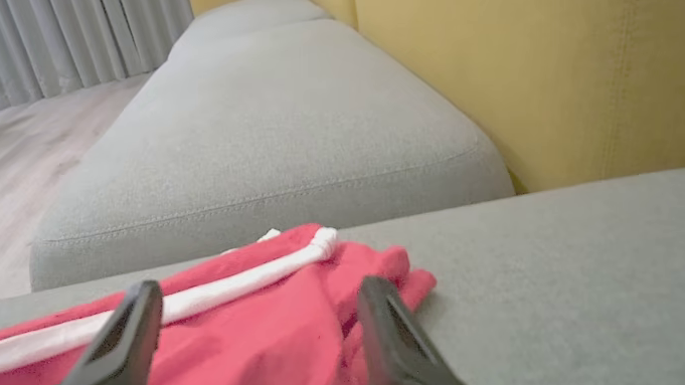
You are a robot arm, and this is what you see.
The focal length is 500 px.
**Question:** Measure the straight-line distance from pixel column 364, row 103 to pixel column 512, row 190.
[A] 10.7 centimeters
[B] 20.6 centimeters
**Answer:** [B]

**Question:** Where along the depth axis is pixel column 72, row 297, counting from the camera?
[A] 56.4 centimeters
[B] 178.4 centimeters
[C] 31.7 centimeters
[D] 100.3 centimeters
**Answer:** [C]

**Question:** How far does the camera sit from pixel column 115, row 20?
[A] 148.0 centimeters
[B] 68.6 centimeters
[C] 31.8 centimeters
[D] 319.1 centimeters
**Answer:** [D]

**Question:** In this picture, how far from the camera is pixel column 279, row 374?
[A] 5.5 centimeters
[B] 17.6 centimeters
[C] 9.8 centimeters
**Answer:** [B]

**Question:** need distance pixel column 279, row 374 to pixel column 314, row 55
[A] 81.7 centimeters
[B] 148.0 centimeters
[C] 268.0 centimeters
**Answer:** [A]

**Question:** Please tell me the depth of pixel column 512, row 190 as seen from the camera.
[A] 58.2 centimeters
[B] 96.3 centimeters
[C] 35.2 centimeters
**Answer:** [A]

